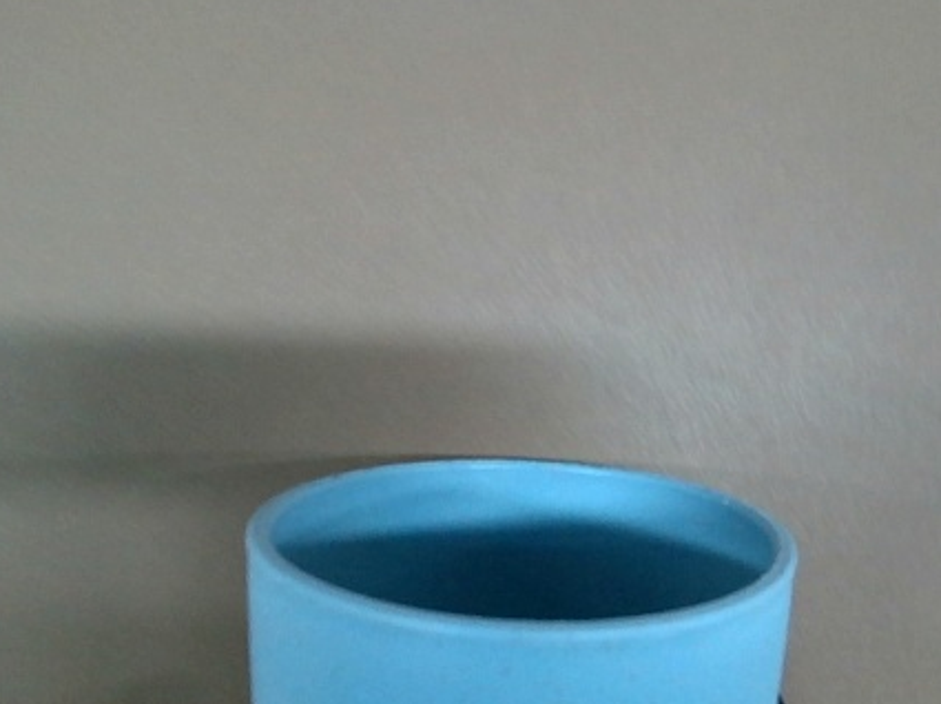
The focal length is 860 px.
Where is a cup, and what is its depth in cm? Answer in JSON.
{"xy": [516, 656], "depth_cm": 9.5}
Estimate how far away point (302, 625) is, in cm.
10.1
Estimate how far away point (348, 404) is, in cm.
17.0
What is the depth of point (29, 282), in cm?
16.3
